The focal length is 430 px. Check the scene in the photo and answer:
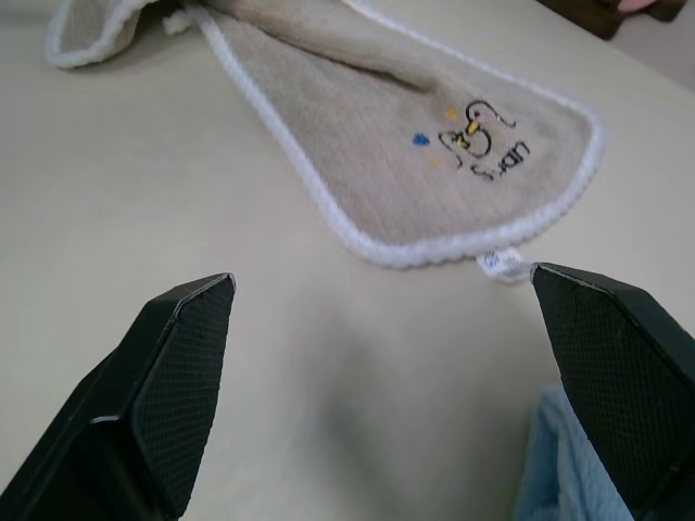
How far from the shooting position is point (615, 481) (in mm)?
72

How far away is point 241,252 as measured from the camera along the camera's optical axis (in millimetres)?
187

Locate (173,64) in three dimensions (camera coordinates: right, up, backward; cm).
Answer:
(-10.3, 12.0, -26.1)

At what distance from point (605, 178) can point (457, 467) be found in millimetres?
191

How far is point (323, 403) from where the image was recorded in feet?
0.503

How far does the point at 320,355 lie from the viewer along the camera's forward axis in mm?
163

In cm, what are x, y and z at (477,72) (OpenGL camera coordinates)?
(9.5, 13.2, -29.9)

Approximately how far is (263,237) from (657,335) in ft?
0.510

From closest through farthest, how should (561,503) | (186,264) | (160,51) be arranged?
(561,503), (186,264), (160,51)

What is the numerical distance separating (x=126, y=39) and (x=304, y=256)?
185 millimetres

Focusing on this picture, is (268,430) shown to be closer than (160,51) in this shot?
Yes

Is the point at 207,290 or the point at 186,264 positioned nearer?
the point at 207,290

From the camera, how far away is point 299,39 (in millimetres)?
285

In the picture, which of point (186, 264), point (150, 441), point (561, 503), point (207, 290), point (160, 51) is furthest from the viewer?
point (160, 51)

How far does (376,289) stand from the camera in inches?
7.26

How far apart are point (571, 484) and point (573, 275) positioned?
78mm

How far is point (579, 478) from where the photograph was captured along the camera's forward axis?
0.127 m

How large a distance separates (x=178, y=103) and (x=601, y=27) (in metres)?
0.367

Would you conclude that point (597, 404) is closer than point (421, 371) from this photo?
Yes

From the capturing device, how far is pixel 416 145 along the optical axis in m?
0.243

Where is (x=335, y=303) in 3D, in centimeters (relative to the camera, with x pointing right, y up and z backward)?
(-0.3, -1.8, -17.8)

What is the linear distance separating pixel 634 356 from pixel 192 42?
0.981 feet

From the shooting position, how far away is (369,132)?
24.5 centimetres
